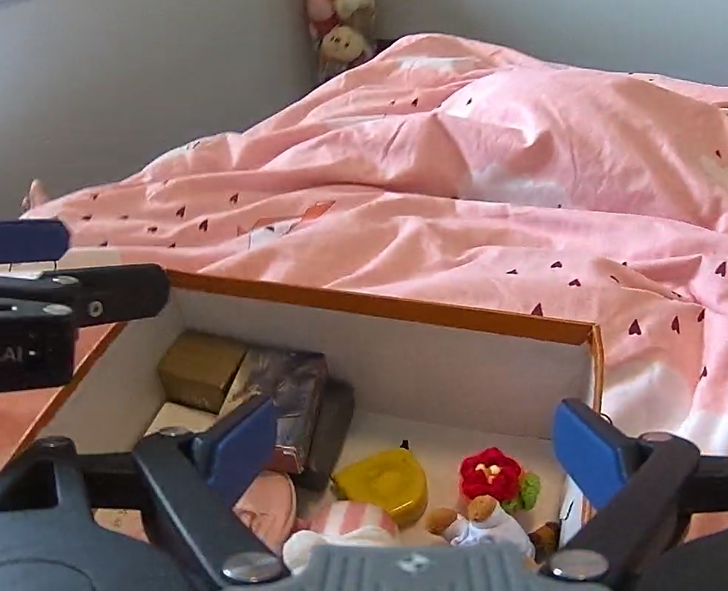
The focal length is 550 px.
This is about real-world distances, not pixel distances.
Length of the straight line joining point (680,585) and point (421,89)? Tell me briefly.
Approximately 37.4 in.
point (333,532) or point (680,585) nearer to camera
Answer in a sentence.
Point (680,585) is closer to the camera.
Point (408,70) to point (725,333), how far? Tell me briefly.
Roughly 31.1 in in a straight line.
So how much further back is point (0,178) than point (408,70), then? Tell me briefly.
9.1 in.
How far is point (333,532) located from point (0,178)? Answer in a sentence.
The distance is about 54.6 in.
